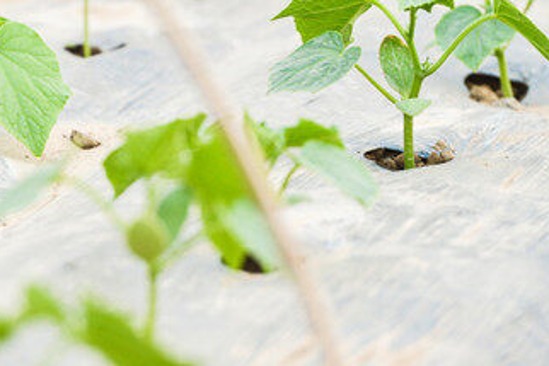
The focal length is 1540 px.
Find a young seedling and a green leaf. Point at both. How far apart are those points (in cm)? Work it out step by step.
Young seedling: at (403, 46), depth ≈ 105.7 cm
Green leaf: at (11, 77), depth ≈ 103.2 cm
Offset in the image plane ≈ 26.9 cm
Depth offset = 105.7 − 103.2 = 2.5 cm
Distance = √(offset in the image plane² + depth offset²) = √(26.9² + 2.5²) = 27.0 cm
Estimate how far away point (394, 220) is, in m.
0.994
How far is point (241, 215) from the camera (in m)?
0.804
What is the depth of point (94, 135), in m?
1.143
